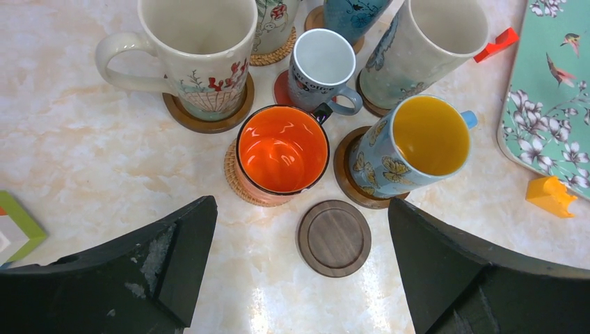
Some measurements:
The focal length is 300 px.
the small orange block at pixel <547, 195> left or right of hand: Right.
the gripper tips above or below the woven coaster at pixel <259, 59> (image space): Below.
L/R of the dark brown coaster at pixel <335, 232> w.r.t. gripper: Right.
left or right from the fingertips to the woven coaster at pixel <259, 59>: Left.
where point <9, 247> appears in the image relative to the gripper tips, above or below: Below.
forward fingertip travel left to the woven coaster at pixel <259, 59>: 28 cm.
